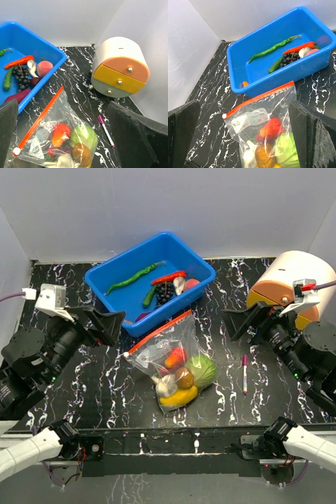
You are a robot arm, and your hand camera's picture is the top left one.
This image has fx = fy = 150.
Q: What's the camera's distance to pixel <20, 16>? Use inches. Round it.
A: Around 25 in.
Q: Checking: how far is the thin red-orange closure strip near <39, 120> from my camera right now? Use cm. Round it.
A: Around 40 cm.
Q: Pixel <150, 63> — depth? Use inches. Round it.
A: Around 32 in.
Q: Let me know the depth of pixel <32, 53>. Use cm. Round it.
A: Around 69 cm.
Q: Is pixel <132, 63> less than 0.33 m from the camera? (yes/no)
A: No.
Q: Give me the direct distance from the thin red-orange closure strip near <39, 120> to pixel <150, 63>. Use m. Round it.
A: Around 0.65 m.
